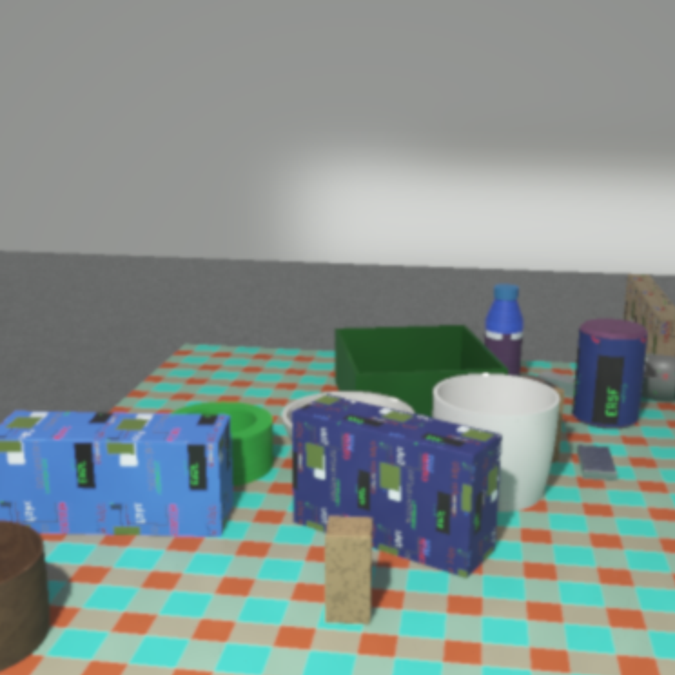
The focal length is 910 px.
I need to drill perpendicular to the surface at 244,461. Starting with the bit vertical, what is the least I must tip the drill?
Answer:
90°
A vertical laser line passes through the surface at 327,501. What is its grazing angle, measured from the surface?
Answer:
0°
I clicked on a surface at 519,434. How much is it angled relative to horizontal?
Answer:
89°
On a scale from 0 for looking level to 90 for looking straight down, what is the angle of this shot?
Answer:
16°
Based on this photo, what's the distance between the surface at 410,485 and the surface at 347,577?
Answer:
10.7 centimetres
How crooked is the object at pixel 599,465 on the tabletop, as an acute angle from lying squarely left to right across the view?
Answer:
81°
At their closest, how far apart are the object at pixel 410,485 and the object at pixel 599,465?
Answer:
17.8 centimetres
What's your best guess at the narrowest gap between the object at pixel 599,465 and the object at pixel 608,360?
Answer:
7.0 centimetres
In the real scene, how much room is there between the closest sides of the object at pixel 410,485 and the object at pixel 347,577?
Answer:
6.9 centimetres
